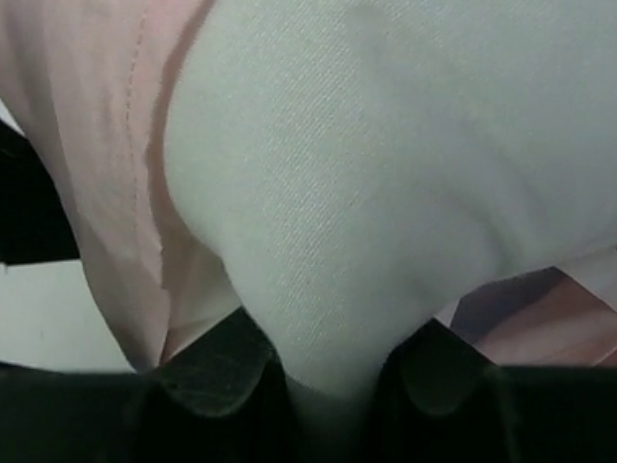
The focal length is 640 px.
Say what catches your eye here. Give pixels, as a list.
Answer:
- pillow (518, 83)

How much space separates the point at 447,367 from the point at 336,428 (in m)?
0.02

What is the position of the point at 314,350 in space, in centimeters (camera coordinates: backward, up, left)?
(-8.9, -1.6, -0.1)

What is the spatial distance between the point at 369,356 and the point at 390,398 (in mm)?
21

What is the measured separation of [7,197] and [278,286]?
0.495ft

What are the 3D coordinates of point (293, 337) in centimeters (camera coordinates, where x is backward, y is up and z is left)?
(-8.9, -1.4, 0.2)

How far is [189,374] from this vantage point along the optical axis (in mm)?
83

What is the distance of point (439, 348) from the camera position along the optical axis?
9.1 centimetres

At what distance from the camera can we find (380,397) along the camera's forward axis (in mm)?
78

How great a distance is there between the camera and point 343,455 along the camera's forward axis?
0.10m

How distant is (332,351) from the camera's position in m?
0.09

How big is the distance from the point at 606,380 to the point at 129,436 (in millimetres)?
25

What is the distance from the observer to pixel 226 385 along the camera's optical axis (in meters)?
0.08

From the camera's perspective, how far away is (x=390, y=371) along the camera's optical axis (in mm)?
86

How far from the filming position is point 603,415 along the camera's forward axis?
1.30 inches
